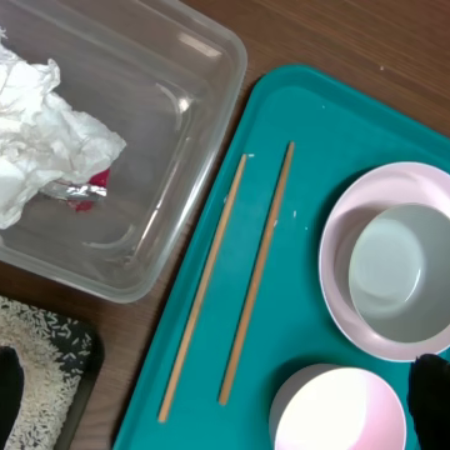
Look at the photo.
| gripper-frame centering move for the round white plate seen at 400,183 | Right: 175 millimetres, then down: 62 millimetres. |
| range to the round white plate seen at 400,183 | 389 millimetres. |
